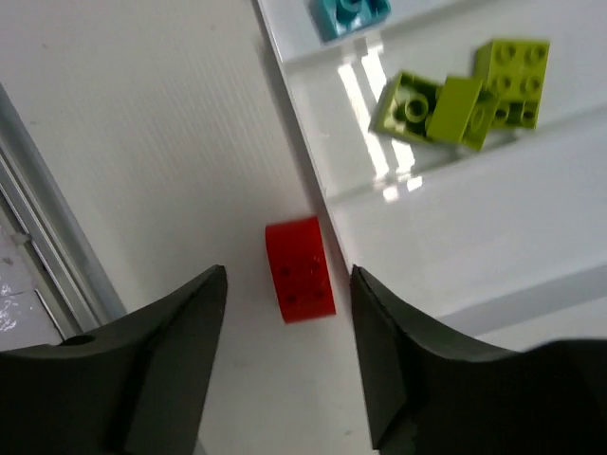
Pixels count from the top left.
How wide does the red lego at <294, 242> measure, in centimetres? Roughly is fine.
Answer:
3 cm
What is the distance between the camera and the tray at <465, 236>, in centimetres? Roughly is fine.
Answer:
24 cm
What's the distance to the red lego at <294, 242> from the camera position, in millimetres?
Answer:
209 mm
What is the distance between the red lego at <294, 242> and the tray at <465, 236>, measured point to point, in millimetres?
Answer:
114 mm
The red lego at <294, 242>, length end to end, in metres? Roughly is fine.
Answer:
0.06 m
